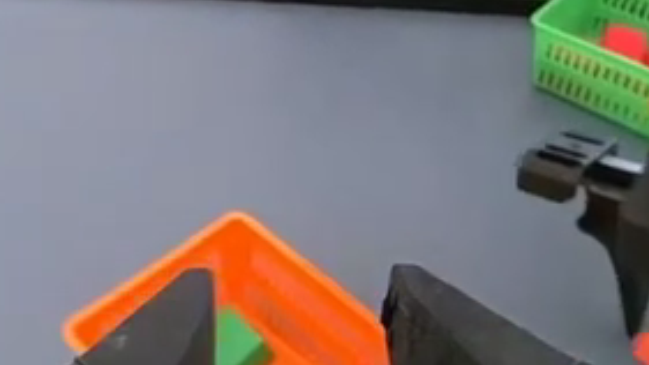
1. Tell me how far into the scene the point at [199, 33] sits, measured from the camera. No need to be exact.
24 in
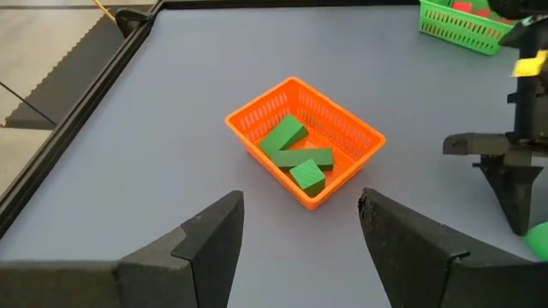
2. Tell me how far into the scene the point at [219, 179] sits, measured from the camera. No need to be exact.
14 in
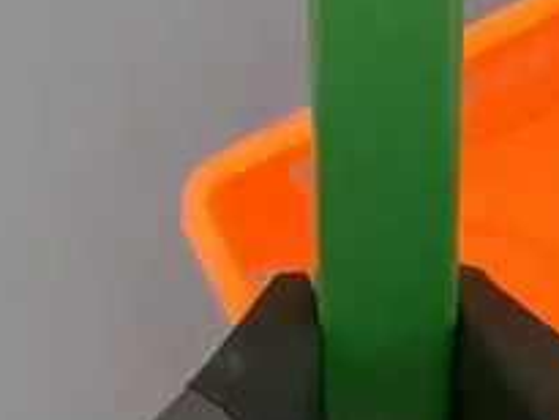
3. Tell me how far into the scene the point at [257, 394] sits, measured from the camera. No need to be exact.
3 in
